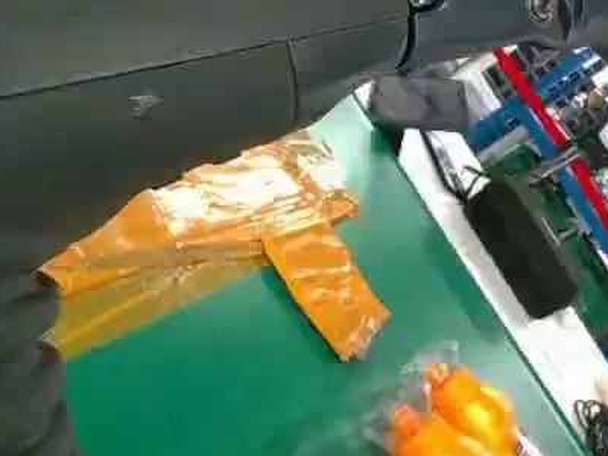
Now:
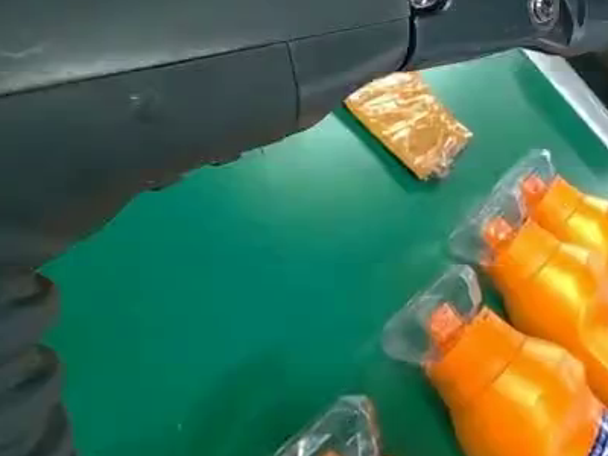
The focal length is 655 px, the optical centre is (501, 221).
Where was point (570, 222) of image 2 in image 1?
[467, 413]
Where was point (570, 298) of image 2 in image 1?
out of view
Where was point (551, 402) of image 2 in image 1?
out of view
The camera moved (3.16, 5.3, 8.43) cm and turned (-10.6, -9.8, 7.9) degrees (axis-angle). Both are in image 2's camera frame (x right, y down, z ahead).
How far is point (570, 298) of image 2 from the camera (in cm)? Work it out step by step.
Same point in image 1: out of view, so can't triangulate
Depth by eye: about 41.7 cm
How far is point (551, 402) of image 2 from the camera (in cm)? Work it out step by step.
Same point in image 1: out of view, so can't triangulate
Depth by eye: about 31.8 cm
